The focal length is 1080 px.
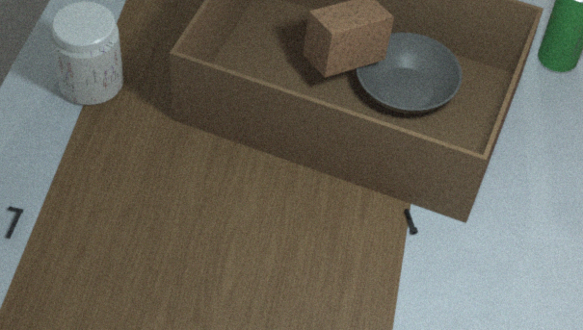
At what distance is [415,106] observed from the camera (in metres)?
1.365

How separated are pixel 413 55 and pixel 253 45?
0.687 feet

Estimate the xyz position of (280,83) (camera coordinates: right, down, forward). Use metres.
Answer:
(-0.014, -0.105, 1.382)

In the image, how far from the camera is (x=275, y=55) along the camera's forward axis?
55.59 inches

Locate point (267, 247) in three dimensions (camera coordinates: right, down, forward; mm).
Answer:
(-27, 94, 1229)

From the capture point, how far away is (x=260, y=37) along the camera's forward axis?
1431mm

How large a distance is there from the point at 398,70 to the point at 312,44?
5.51 inches

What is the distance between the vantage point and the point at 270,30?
1.440 meters

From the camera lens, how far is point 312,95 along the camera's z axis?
54.01 inches

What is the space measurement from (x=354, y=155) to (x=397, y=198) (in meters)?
0.079

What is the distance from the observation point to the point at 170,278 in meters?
1.197

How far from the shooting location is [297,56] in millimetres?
1413

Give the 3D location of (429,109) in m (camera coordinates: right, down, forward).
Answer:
(0.168, -0.068, 1.320)

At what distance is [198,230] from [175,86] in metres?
0.178

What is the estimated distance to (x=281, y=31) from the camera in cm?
144.0

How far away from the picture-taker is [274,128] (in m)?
1.273

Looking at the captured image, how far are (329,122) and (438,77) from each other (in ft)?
0.745

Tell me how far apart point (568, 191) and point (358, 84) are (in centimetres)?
29.4
